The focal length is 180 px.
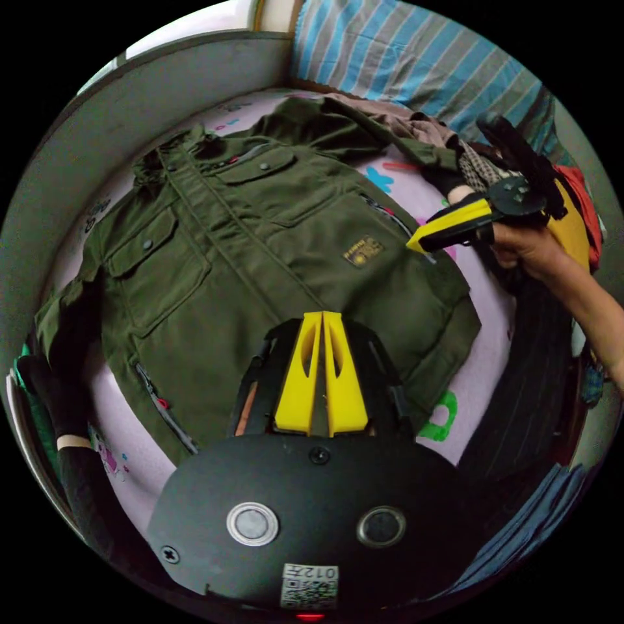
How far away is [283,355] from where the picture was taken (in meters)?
0.088

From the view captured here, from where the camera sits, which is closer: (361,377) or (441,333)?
(361,377)

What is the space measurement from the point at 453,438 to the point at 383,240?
341mm

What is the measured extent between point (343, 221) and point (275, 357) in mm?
223

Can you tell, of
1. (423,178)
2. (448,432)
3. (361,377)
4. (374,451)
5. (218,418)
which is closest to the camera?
(374,451)

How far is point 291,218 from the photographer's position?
0.233m

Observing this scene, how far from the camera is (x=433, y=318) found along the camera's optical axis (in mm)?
210

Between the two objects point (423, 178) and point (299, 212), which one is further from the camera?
point (423, 178)

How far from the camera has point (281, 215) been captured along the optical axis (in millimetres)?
234

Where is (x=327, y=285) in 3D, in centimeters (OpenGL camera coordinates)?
(1.3, 3.9, -21.2)

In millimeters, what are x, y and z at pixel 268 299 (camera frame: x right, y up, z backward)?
(-54, 21, -201)

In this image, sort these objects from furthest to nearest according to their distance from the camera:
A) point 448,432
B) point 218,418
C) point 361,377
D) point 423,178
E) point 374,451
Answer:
1. point 423,178
2. point 448,432
3. point 218,418
4. point 361,377
5. point 374,451

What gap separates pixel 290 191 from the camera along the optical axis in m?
0.246

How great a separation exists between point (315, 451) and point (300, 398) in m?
0.024

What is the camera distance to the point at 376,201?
0.847 ft

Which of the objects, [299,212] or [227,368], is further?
[299,212]

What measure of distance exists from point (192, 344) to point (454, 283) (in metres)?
0.362

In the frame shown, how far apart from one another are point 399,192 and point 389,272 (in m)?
0.235

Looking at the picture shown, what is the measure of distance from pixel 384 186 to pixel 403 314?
0.941 ft

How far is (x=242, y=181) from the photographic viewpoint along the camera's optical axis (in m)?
0.239

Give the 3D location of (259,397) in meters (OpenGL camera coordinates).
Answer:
(-0.023, -0.032, -0.069)

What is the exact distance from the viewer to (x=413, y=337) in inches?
8.02

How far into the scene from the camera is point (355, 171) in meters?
0.266
